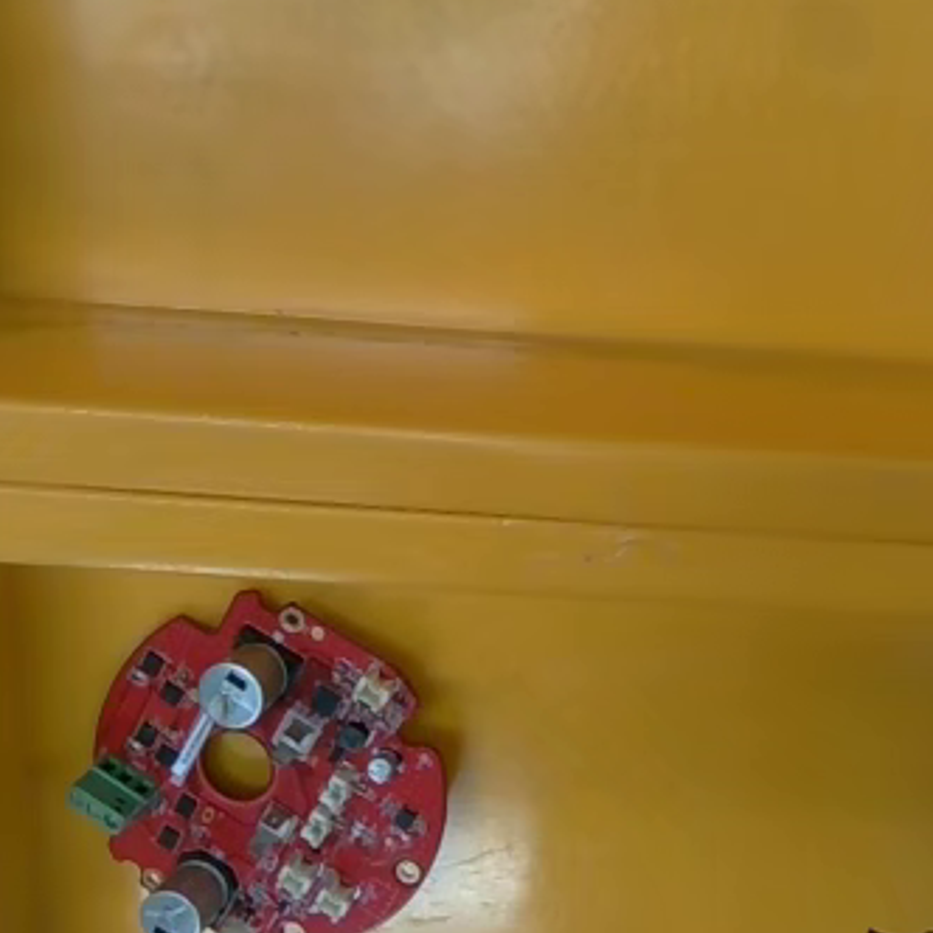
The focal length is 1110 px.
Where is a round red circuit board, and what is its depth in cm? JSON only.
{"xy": [324, 844], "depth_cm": 27.2}
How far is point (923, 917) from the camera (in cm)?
29.6
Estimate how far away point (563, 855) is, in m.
0.290
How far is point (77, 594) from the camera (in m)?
0.268
